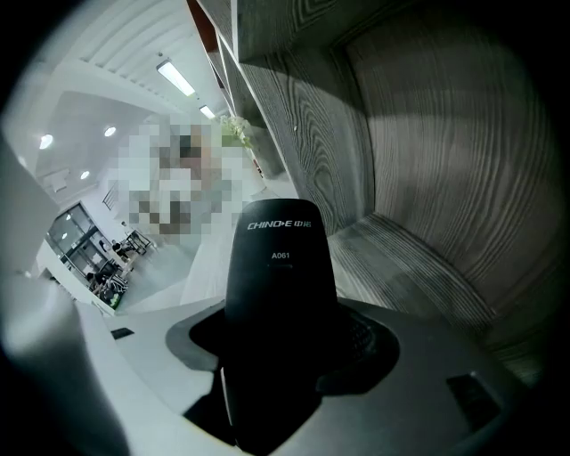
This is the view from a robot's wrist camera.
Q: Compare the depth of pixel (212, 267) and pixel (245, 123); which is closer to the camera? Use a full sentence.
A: Depth-wise, of pixel (212, 267) and pixel (245, 123), the nearer is pixel (212, 267).
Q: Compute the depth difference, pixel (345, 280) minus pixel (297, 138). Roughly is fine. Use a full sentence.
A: Behind pixel (297, 138), at a greater camera distance, sits pixel (345, 280), by 1 in.
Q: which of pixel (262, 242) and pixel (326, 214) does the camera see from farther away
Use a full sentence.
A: Looking at pixel (262, 242) and pixel (326, 214), the one further back is pixel (326, 214).
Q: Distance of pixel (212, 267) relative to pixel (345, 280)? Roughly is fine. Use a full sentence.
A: distance from pixel (345, 280) to pixel (212, 267) is roughly 11 in
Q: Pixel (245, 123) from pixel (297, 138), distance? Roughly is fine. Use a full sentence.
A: Between pixel (245, 123) and pixel (297, 138), the distance is 19 in.
